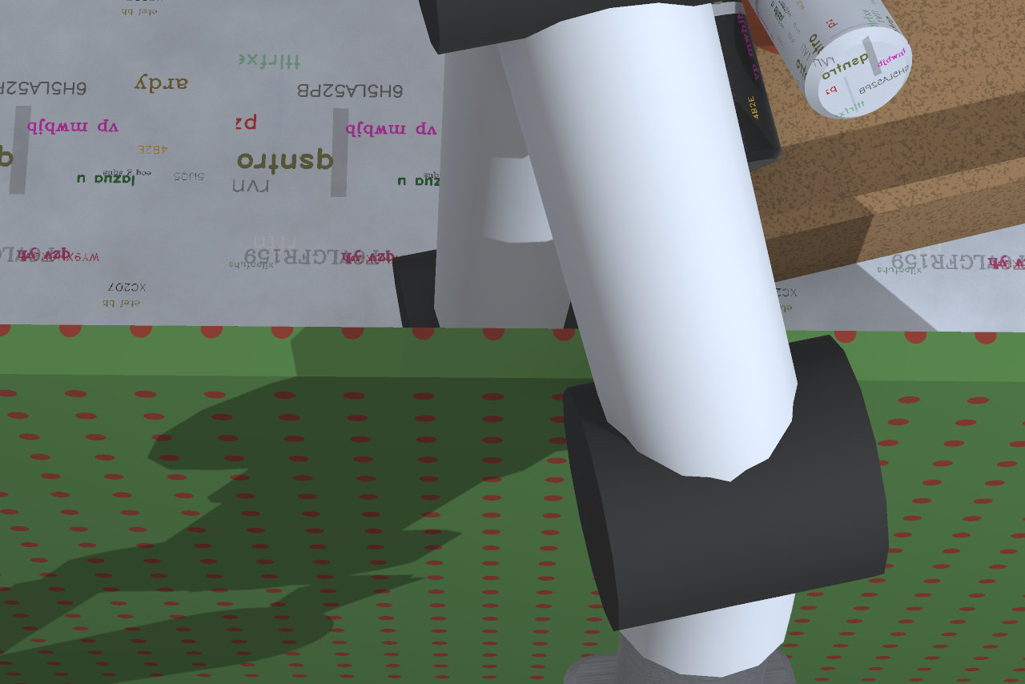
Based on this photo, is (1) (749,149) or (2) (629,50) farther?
(1) (749,149)

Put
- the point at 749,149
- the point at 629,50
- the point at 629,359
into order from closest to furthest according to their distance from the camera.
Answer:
1. the point at 629,50
2. the point at 629,359
3. the point at 749,149

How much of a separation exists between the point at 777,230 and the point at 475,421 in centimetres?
49.6

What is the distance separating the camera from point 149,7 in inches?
62.62

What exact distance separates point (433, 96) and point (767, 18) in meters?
0.217

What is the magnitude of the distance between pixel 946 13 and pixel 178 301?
0.512 metres

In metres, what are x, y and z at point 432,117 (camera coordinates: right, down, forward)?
(-0.050, -0.139, 1.566)

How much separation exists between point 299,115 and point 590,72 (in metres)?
0.812

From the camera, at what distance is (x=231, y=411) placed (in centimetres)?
99.3

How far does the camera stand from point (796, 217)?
146.4 cm

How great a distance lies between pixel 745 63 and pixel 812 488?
666 millimetres

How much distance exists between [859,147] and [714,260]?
761 mm

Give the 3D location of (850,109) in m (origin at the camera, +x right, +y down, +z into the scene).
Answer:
(0.196, -0.135, 1.469)

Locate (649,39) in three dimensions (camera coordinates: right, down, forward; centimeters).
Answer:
(4.1, -9.2, 76.8)

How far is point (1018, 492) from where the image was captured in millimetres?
1090

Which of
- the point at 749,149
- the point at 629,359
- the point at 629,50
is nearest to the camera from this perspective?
the point at 629,50

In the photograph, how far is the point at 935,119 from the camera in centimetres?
156.6

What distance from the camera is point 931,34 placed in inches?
62.46

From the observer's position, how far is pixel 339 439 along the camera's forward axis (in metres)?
1.025

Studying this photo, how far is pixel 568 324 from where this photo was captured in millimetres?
1309

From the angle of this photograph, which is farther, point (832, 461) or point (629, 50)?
point (832, 461)

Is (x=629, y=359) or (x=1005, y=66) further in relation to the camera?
(x=1005, y=66)

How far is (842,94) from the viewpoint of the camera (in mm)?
1459
